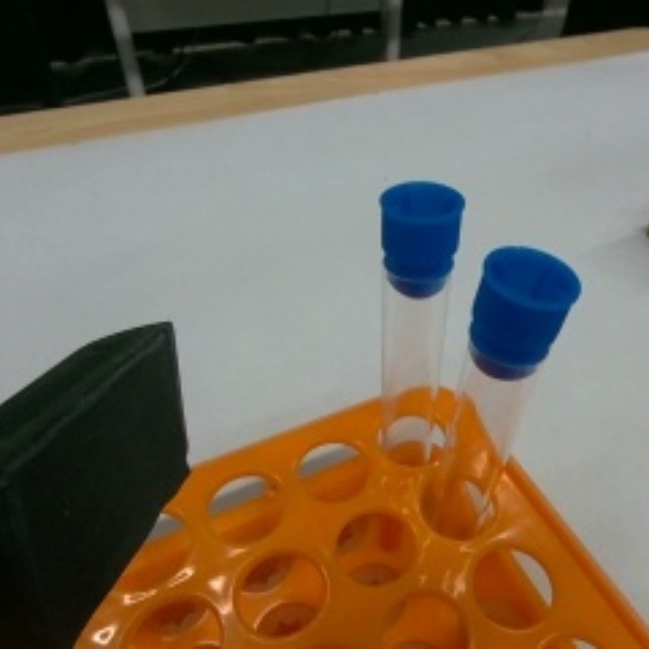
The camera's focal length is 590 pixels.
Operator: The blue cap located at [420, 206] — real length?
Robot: 23 mm
